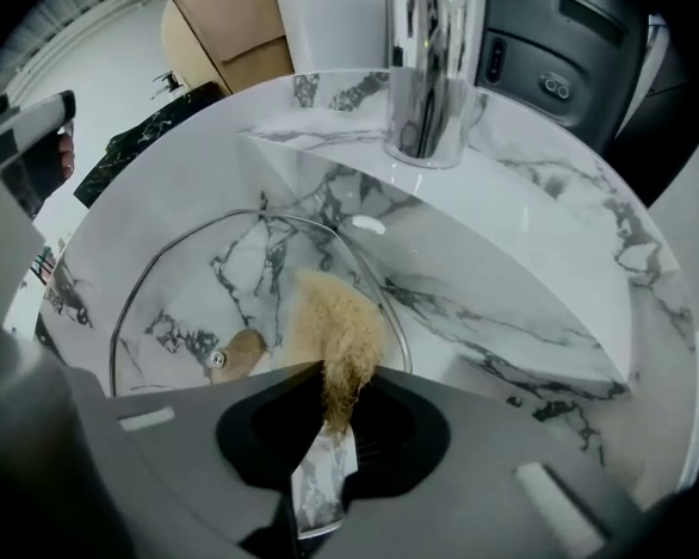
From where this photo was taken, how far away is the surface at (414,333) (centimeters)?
17.4cm
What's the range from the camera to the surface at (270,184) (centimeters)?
19.1cm
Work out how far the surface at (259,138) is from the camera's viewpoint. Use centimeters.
12.9cm
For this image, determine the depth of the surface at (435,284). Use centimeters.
11.3cm
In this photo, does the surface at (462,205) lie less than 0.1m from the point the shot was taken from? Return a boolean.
true
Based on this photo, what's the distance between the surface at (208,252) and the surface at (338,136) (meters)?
0.235m
